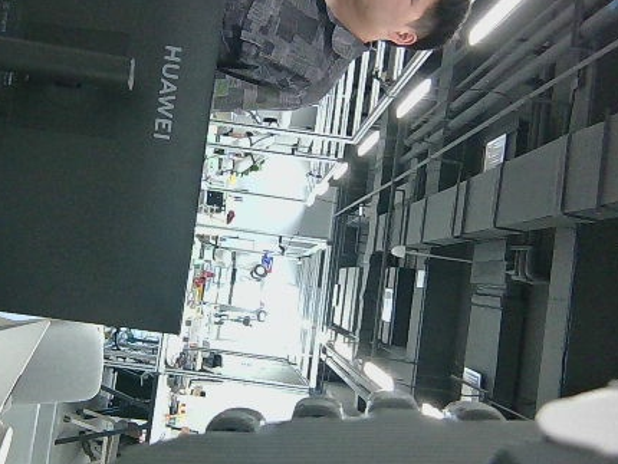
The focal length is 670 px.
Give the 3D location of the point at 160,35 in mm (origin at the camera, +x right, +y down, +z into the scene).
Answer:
(-164, -217, 728)

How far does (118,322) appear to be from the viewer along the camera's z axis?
720 millimetres

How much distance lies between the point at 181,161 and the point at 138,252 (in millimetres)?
110

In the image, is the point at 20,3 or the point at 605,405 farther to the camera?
the point at 20,3

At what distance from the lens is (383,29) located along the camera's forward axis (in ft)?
4.884

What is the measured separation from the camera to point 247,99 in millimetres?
1579

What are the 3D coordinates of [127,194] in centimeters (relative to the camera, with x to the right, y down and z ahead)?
(-19.9, -4.1, 72.0)

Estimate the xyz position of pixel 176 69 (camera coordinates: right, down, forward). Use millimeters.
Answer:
(-146, -179, 728)

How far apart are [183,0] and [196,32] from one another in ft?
0.123

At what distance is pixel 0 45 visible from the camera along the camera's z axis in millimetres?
642

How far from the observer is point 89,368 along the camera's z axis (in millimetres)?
1520

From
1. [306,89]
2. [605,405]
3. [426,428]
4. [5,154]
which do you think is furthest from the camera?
[306,89]

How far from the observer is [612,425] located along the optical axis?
0.292ft

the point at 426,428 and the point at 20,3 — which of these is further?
the point at 20,3

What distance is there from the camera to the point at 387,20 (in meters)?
1.468

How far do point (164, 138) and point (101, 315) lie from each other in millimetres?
207

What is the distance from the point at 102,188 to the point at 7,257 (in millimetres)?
131

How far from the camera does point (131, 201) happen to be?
0.720m

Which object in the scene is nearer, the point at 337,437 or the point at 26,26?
the point at 337,437

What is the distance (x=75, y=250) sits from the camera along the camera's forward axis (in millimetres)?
718

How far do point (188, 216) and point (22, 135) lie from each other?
0.673 feet

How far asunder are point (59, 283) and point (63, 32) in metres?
0.279

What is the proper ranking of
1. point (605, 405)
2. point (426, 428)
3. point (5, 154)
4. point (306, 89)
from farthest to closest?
1. point (306, 89)
2. point (5, 154)
3. point (426, 428)
4. point (605, 405)
